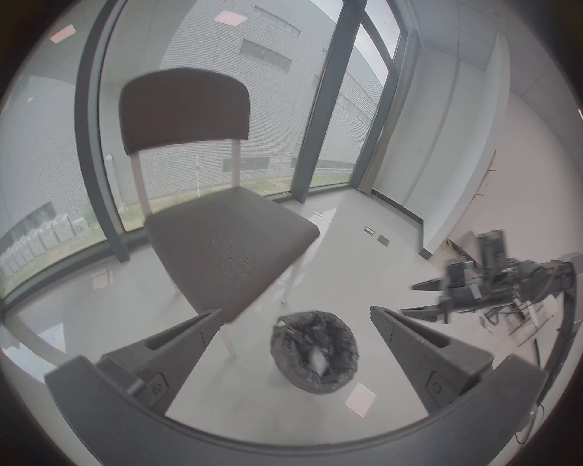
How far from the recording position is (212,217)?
14.66 inches

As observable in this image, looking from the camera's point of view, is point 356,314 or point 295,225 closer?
point 295,225

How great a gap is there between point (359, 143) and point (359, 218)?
1269 millimetres

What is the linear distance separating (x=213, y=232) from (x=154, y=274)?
23.96 inches

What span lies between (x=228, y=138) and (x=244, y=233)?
32.5cm

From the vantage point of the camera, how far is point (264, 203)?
1.608 ft

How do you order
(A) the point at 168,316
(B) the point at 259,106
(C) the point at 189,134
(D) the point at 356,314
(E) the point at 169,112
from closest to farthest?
(E) the point at 169,112 → (C) the point at 189,134 → (A) the point at 168,316 → (D) the point at 356,314 → (B) the point at 259,106

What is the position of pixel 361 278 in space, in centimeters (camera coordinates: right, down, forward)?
(46.2, 29.2, 95.2)

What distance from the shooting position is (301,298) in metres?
0.753

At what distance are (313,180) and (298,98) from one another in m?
0.896

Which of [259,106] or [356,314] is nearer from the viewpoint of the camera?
[356,314]

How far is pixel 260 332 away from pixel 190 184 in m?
0.894

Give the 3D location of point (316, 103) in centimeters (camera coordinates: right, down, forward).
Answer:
(21.0, -108.7, 106.3)

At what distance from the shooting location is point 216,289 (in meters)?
0.234

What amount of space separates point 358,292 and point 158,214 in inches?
39.23

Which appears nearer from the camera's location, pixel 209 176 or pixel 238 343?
pixel 238 343

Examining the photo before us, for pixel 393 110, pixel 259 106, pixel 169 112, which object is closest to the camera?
pixel 169 112

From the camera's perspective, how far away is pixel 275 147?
1.146 metres

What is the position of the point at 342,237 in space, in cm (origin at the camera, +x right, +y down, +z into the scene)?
(43.2, 3.3, 126.8)

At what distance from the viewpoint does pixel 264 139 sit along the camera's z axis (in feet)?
3.364

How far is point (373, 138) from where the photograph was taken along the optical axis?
2045 mm

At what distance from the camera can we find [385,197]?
2.501 metres

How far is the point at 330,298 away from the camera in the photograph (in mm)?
790
